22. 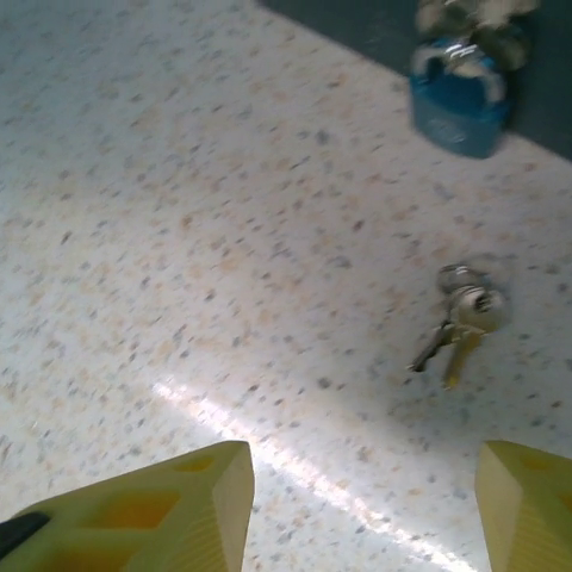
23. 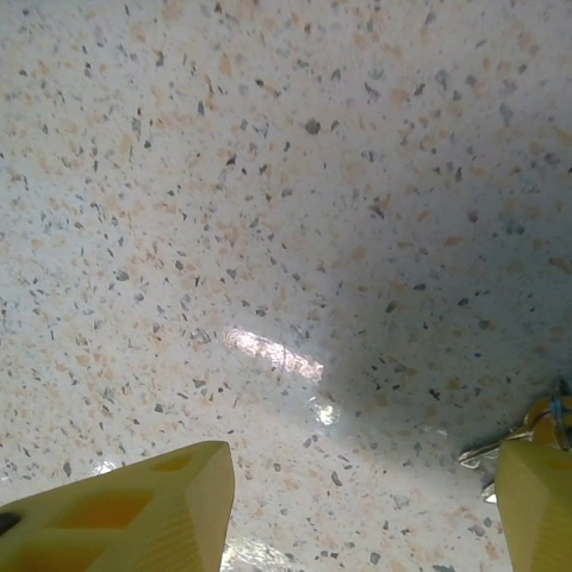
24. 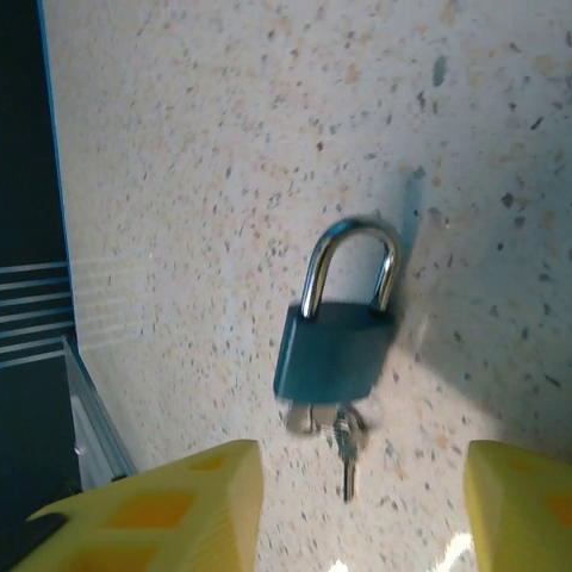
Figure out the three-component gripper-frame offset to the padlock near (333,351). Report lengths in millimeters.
7 to the left, then 14 up, then 20 forward
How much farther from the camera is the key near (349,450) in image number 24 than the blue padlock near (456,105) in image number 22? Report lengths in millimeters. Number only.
24
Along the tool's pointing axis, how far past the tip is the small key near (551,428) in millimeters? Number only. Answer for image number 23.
7
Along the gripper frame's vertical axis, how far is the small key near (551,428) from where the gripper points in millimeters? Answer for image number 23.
3 up
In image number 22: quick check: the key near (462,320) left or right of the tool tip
right
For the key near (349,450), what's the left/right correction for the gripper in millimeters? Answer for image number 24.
4 to the left
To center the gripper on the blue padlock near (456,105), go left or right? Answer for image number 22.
right
